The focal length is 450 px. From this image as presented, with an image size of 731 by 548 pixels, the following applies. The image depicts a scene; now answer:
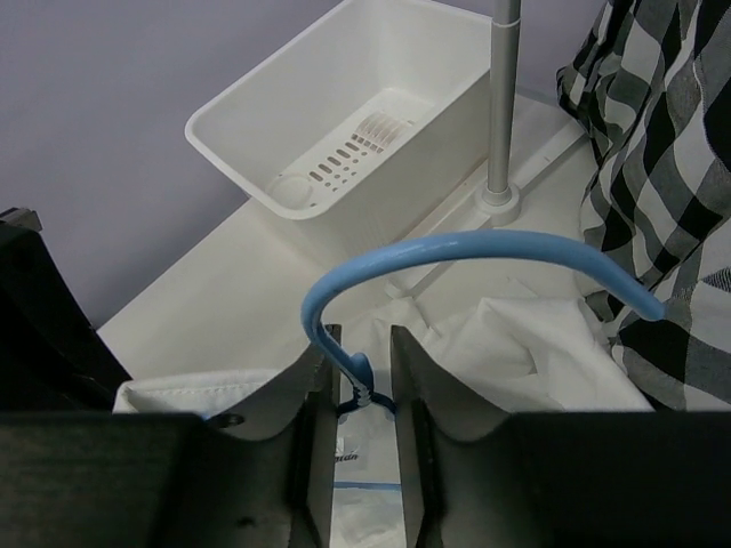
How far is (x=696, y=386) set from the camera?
0.750ft

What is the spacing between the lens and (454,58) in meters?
0.592

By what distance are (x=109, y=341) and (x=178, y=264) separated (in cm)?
14.4

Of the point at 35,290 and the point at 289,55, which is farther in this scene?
the point at 289,55

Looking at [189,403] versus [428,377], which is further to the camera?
[189,403]

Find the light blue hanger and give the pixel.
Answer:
(457, 246)

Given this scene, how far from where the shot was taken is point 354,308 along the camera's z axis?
1.811 feet

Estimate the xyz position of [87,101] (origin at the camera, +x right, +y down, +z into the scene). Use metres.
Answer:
(-0.337, -0.212, 0.527)

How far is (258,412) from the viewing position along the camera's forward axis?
7.9cm

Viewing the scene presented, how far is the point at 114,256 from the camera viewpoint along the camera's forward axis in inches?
25.76

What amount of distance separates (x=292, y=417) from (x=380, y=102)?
28.01 inches

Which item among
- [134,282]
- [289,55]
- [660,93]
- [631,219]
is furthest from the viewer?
[134,282]

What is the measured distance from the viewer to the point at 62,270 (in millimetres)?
612

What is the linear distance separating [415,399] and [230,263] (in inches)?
23.48

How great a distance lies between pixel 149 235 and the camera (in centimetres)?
67.4

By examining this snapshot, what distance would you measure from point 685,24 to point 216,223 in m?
0.650

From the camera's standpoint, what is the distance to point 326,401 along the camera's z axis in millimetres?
86

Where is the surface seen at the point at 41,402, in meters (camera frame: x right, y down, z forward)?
(-0.108, 0.041, 0.146)
